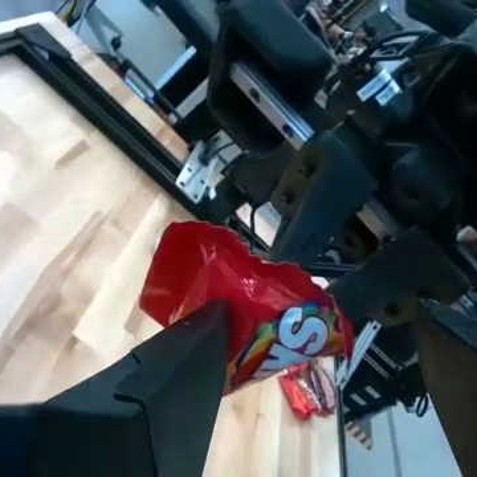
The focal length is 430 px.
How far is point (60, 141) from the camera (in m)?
0.565
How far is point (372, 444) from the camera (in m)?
2.562
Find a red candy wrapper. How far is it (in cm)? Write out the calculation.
Pixel: (290, 326)
Edge pixels: (165, 232), (296, 362)
Size in pixels = sqrt((296 - 165)^2 + (362 - 232)^2) = 185 px
True size: about 5.0 cm
Distance = focal length * true size / size in pixels = 430 * 5.0 / 185 = 11.6 cm
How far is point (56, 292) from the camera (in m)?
0.440
